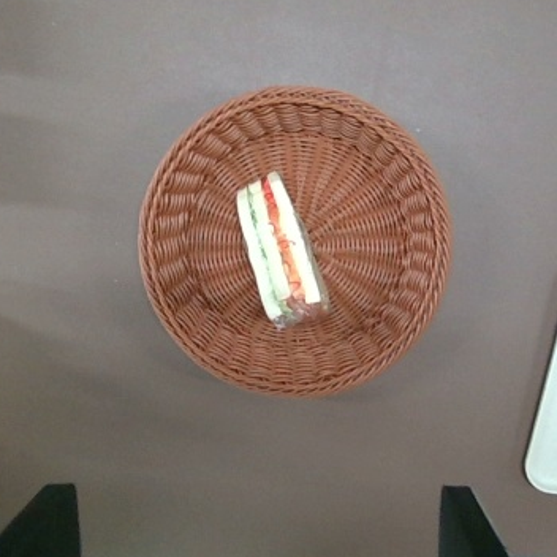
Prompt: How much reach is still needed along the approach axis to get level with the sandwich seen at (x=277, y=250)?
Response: The sandwich seen at (x=277, y=250) is 38 cm ahead.

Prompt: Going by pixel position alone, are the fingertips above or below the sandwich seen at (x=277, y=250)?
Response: In the 2D image, the fingertips are below the sandwich seen at (x=277, y=250).

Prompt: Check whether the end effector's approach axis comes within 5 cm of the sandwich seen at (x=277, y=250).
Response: Yes

